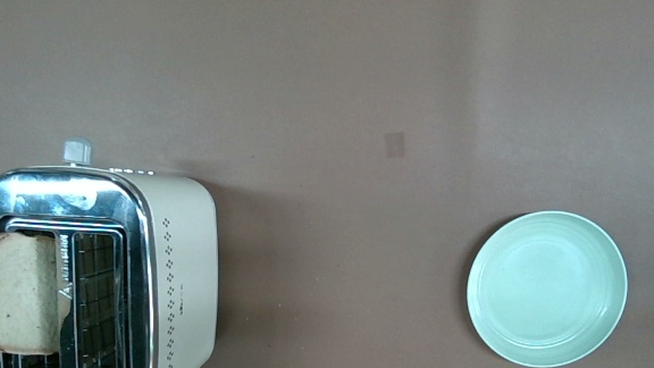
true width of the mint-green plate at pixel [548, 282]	19.8 cm
